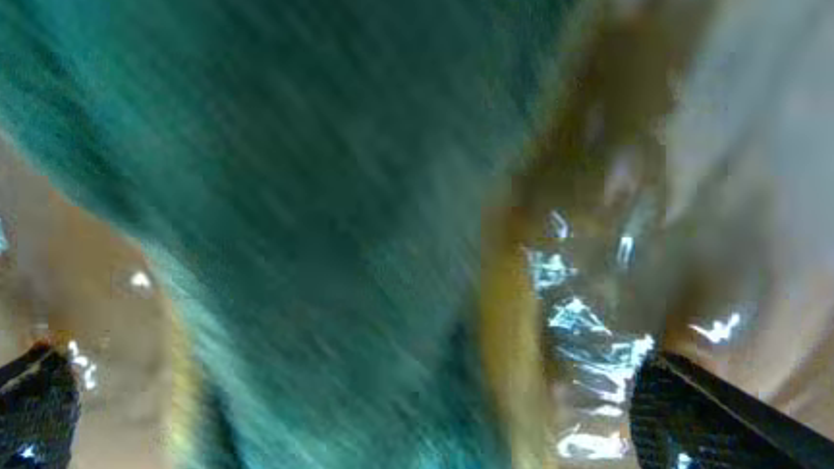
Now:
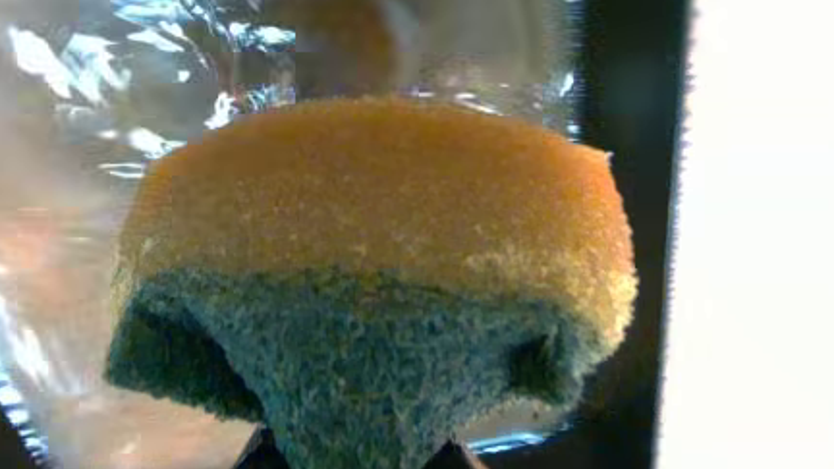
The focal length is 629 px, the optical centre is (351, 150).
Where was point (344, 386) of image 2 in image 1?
moved
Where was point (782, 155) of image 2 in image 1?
out of view
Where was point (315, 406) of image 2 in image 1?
on the gripper
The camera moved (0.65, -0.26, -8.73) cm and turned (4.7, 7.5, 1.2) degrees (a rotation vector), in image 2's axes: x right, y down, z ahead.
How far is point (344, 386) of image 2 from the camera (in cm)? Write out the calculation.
Match in image 1: it moved, so can't triangulate
Estimated depth ≈ 6.4 cm
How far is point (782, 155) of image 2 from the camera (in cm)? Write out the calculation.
Match in image 1: out of view, so can't triangulate
Estimated depth ≈ 17.7 cm
